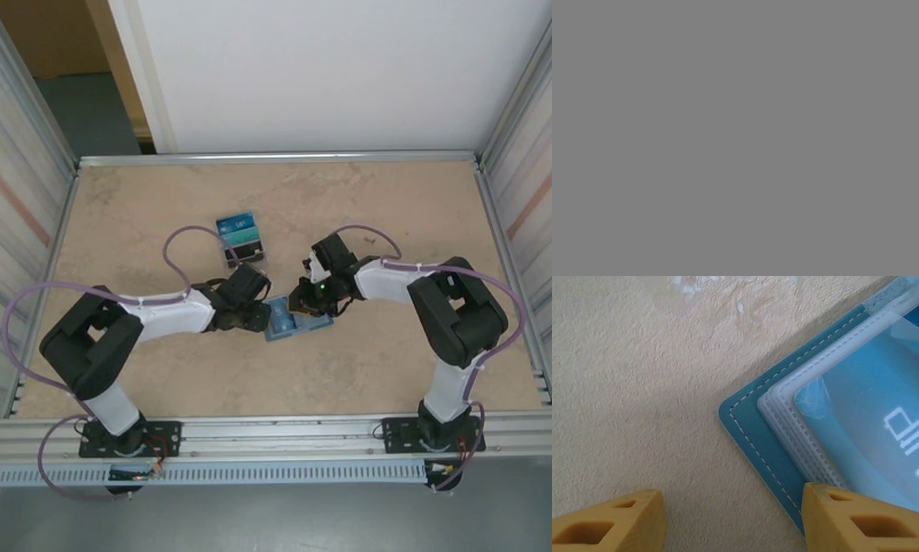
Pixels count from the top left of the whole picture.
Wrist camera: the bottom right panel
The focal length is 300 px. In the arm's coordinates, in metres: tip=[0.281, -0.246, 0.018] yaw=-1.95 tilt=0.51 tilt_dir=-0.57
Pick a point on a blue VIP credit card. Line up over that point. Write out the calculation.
Blue VIP credit card: pixel (890, 406)
Where the gripper would land: (728, 495)
Offset right in the picture ≈ 0.046 m
Offset up in the picture ≈ 0.029 m
Picture right, in the arm's axes = (cos(yaw), sin(yaw)) = (cos(-1.95), sin(-1.95)) = (-0.370, -0.929)
Picture up, in the arm's axes = (-sin(yaw), cos(yaw)) = (0.929, -0.370)
Move = offset right * picture right + offset up * picture up = 0.046 * (-0.370, -0.929) + 0.029 * (0.929, -0.370) = (0.010, -0.053) m
Target = tip + move = (0.281, -0.246) + (0.010, -0.053) = (0.291, -0.299) m
Length of the move = sqrt(0.010^2 + (-0.053)^2) = 0.054 m
Lined up before the move (within 0.02 m)? 0.054 >= 0.02, so no
